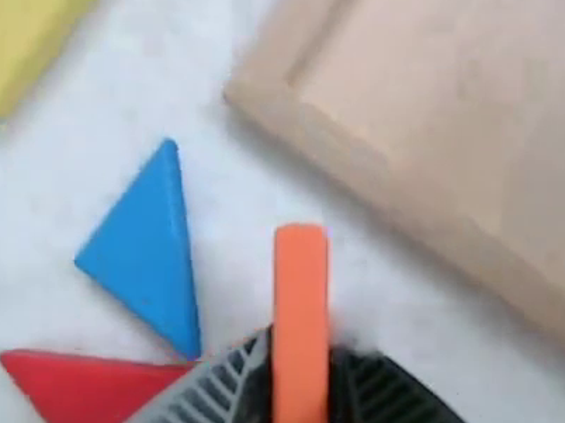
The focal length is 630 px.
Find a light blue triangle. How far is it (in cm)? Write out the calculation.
Position in the image: (146, 253)
Opposite edges: (75, 262), (190, 248)
Size in the image = sqrt((190 - 75)**2 + (262 - 248)**2) = 116 px
True size ~ 2.7 cm
Depth = focal length * true size / size in the image = 630 * 2.7 / 116 = 14.7 cm
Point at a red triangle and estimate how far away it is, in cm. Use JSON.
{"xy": [85, 392], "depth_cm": 14.1}
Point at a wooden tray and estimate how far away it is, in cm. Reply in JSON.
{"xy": [434, 231], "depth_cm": 14.6}
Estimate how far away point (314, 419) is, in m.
0.112
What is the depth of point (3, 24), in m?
0.141
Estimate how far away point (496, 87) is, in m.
0.145
